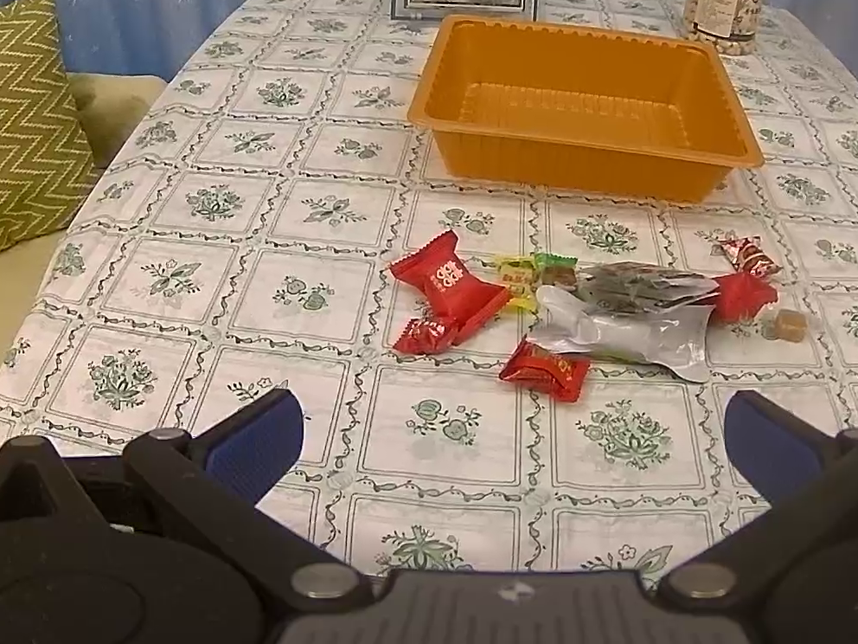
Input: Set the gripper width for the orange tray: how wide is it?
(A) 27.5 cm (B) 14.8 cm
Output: A
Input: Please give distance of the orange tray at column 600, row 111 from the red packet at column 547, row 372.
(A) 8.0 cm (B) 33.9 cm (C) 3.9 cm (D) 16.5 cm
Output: B
